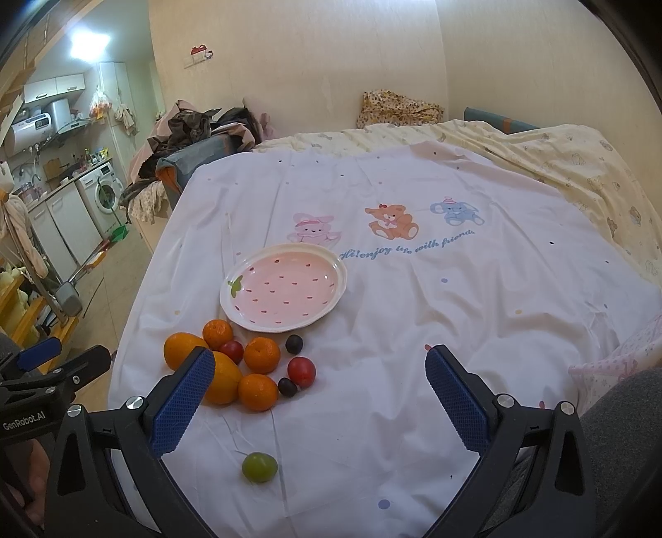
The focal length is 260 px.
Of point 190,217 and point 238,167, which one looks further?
point 238,167

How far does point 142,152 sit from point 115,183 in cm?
212.1

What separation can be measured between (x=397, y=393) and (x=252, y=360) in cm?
16.8

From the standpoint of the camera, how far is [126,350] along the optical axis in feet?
1.051

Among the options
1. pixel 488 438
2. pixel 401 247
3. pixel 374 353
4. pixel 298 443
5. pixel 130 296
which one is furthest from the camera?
pixel 130 296

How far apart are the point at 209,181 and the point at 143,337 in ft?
1.598

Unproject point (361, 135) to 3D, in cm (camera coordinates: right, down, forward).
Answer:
(20.1, -69.6, 112.2)

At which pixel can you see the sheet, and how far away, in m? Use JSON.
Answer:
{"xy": [455, 310], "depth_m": 0.313}

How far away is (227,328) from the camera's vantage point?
0.324 metres

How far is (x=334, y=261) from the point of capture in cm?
41.8

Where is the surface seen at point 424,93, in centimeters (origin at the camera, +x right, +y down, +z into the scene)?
(75.1, -131.7, 139.4)

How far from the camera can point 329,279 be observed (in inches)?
16.03

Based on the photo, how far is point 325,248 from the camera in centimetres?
44.1

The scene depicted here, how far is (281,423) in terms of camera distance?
225 mm

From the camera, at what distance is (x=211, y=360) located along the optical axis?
0.108 metres

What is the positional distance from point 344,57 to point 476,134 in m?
1.048

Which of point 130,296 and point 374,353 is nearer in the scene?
point 374,353

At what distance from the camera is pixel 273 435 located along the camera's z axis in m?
0.215

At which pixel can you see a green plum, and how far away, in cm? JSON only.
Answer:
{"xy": [258, 466], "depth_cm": 17.3}

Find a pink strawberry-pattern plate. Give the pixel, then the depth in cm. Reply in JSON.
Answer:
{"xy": [286, 285], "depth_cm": 41.9}
